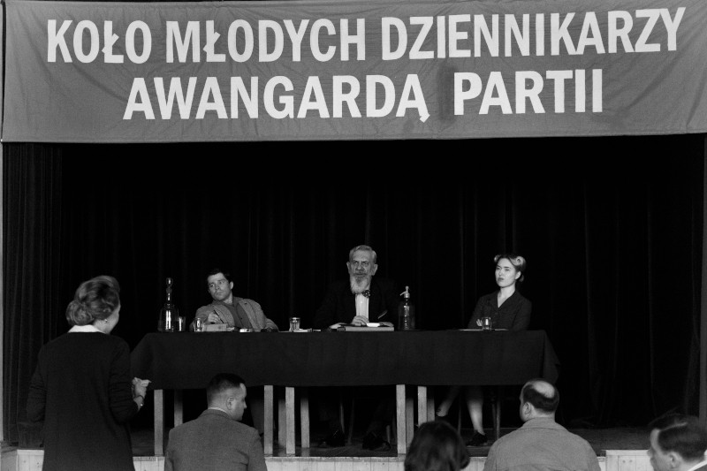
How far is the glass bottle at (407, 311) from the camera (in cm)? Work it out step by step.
Endpoints: (406, 285), (406, 331)
True size ≈ 28.4 cm
Size in pixels = 331 − 285 = 46 px
Focal length ≈ 2020 px
Depth = focal length × true size ÷ size in pixels = 2020 × 28.4 ÷ 46 = 1247.1 cm
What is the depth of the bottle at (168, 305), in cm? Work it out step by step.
Endpoints: (172, 278), (166, 332)
True size ≈ 34.0 cm
Size in pixels = √((172 − 166)² + (332 − 278)²) = 54 px
Depth = focal length × true size ÷ size in pixels = 2020 × 34.0 ÷ 54 = 1271.9 cm
